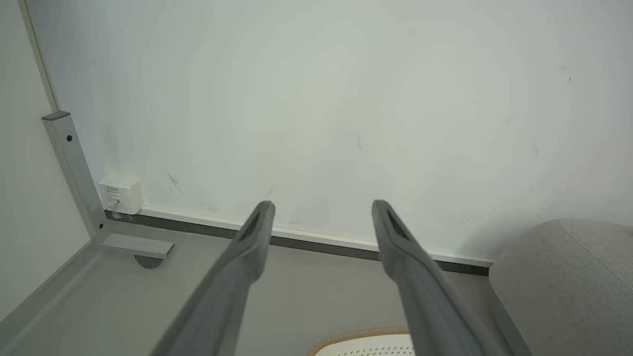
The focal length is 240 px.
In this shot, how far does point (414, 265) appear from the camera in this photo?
0.074 metres

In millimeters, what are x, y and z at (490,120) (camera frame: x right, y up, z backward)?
(401, 157, -541)

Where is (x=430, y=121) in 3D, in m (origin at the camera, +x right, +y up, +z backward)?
(0.265, 0.155, -0.550)

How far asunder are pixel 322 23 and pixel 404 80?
204mm

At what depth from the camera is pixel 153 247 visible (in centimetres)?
59.1

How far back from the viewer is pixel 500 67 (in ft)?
1.593

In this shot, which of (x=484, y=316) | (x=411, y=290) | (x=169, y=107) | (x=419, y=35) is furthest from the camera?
(x=484, y=316)

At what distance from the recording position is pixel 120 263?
24.52 inches

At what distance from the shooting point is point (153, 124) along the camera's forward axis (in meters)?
0.585

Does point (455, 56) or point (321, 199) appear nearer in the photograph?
point (455, 56)

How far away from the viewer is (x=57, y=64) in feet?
1.703

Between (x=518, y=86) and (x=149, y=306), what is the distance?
3.171 feet

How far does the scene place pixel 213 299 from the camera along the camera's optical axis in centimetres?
6.4

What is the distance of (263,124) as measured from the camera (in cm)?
57.3

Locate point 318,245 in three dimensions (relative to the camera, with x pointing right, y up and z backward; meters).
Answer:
(0.007, -0.180, -0.765)

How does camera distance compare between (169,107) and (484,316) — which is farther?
(484,316)

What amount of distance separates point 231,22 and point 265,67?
10.4cm

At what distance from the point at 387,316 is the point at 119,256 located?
2.431 ft

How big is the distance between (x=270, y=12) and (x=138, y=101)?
1.225 feet

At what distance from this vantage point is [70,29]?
482mm

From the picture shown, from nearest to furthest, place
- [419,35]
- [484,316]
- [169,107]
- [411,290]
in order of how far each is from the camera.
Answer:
[411,290] → [419,35] → [169,107] → [484,316]

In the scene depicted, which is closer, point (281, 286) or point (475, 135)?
point (475, 135)

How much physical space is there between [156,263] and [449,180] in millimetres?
800
